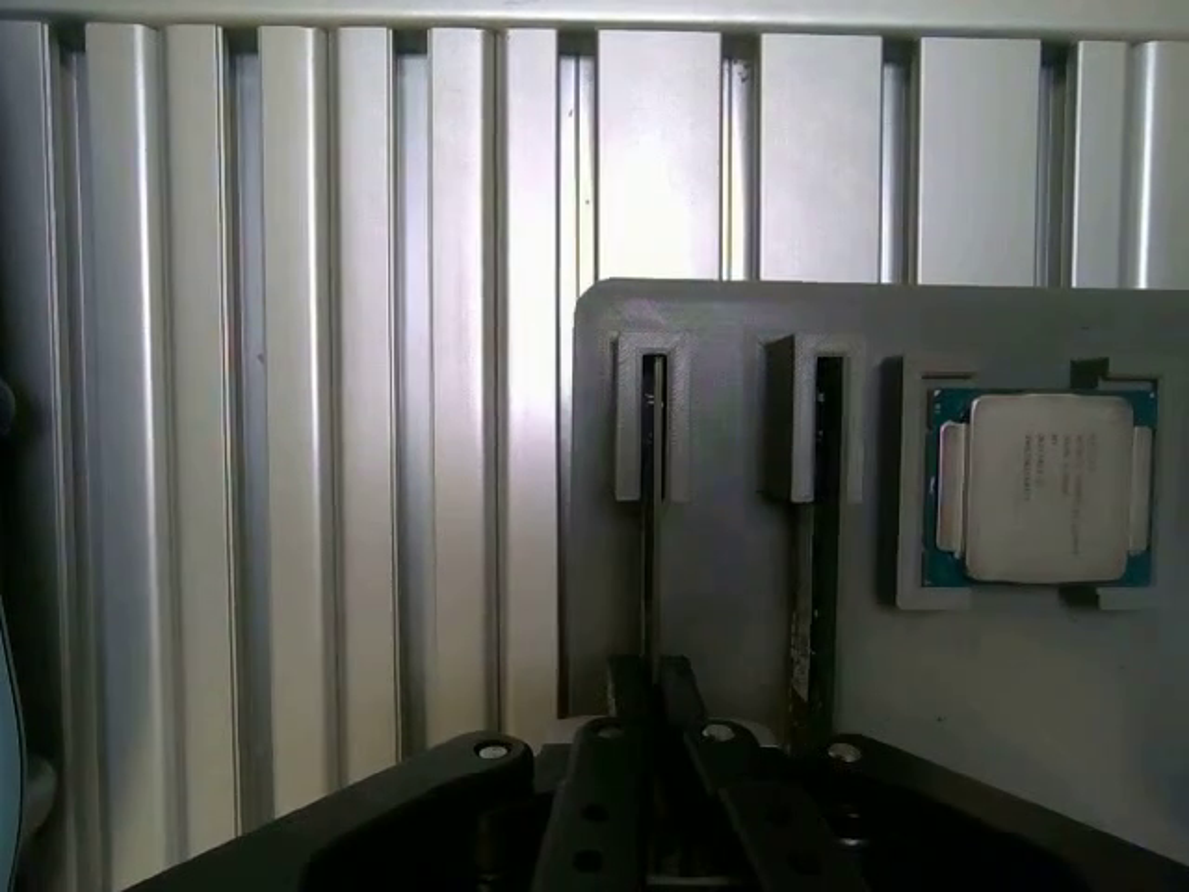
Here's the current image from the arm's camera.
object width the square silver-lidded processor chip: 1.5 in.
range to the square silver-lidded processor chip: 6.2 in.
